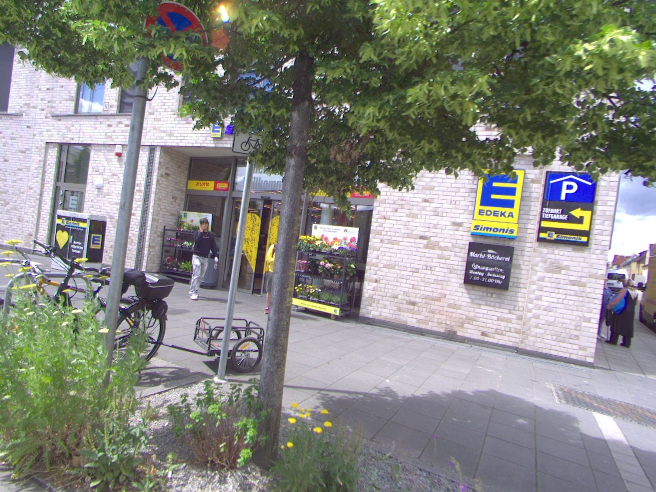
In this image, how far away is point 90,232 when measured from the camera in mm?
10116

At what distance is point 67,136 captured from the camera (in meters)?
12.6

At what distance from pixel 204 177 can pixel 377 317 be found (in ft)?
24.3

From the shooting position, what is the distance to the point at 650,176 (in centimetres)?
216

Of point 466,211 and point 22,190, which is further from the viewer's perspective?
point 22,190

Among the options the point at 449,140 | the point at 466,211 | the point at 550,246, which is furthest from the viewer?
the point at 466,211

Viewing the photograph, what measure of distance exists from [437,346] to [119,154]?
10.1 metres

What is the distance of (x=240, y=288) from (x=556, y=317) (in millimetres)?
7826

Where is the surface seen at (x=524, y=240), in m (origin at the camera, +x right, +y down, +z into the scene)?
(3.69, -0.11, 7.84)

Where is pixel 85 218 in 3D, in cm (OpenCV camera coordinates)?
(-625, -69, 1010)

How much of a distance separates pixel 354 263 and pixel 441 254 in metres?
2.05

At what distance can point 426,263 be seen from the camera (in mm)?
8442

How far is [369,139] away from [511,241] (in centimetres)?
661

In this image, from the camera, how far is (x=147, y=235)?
11.2 meters

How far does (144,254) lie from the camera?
11.2 metres

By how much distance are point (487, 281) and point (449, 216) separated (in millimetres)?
1431

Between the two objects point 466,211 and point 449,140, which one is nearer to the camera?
point 449,140

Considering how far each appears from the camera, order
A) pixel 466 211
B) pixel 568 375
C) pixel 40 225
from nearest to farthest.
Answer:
pixel 568 375 → pixel 466 211 → pixel 40 225

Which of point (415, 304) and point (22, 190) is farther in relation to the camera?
point (22, 190)

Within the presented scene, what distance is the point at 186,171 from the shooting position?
12.3m

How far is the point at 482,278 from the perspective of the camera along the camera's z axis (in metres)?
7.94

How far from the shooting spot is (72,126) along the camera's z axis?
1245 centimetres

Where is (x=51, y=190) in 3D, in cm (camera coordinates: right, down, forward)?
(-904, -176, 1277)
